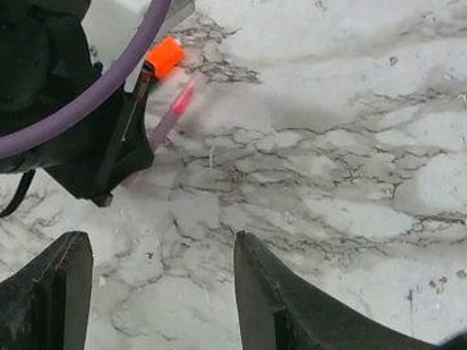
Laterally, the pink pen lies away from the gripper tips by 0.3 inches to the right.
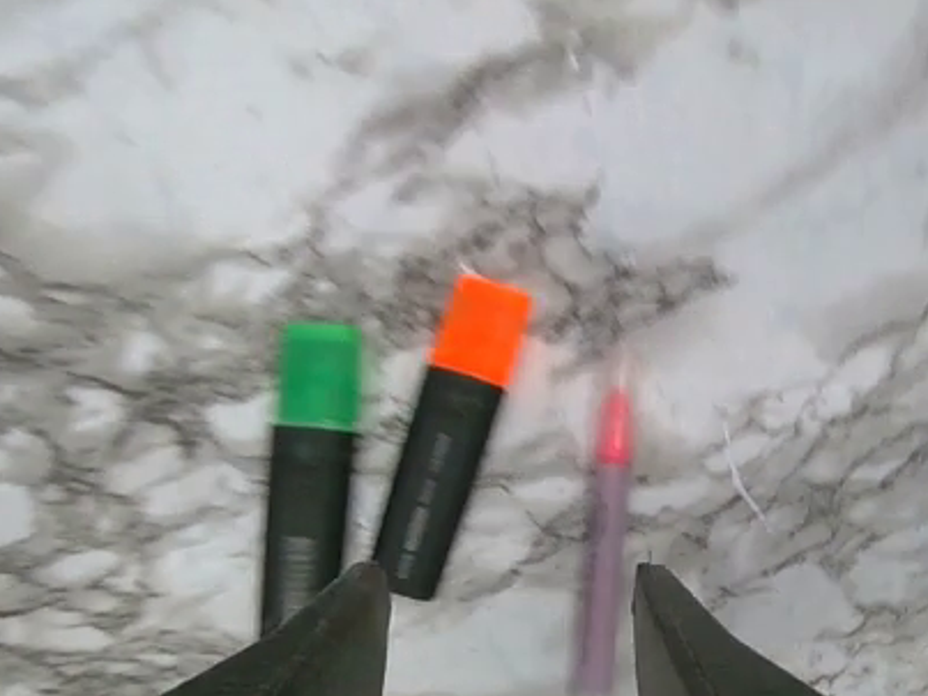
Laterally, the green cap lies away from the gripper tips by 2.7 inches to the left.
